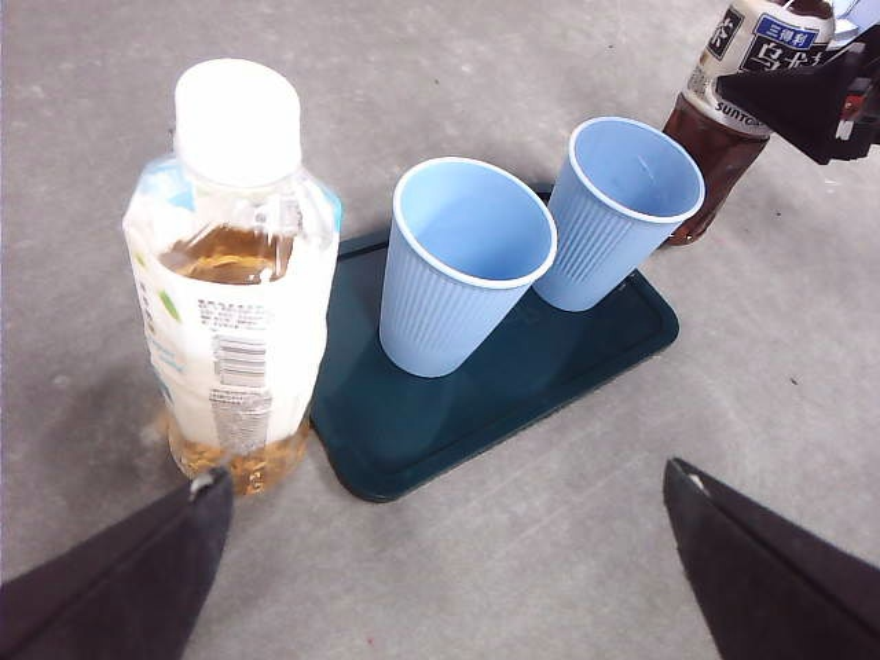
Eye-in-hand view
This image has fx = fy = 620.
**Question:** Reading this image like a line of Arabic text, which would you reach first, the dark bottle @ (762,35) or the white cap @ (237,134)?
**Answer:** the dark bottle

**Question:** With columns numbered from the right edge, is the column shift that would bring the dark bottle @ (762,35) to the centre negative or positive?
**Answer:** positive

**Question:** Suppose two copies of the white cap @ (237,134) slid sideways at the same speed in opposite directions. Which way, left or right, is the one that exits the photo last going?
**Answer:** right

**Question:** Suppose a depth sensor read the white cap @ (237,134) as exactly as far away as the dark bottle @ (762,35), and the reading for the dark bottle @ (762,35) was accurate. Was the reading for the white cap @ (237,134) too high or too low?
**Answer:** too high

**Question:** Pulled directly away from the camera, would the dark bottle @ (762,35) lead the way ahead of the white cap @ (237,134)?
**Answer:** yes

